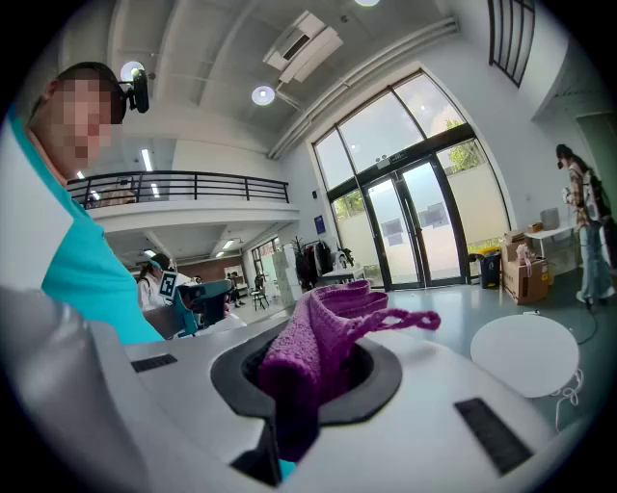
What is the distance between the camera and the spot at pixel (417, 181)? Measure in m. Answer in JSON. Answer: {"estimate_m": 2.35}
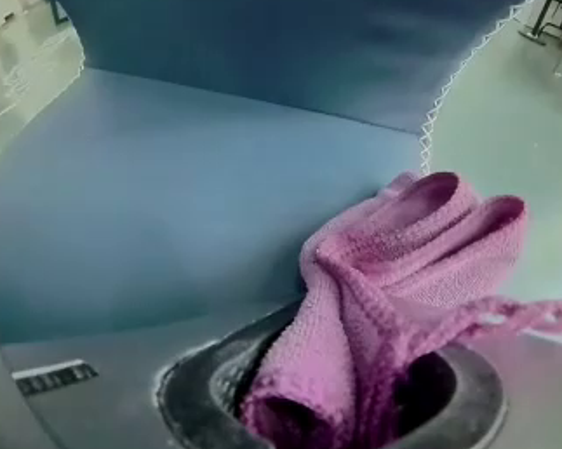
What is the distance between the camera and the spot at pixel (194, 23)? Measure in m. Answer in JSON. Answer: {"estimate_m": 0.16}
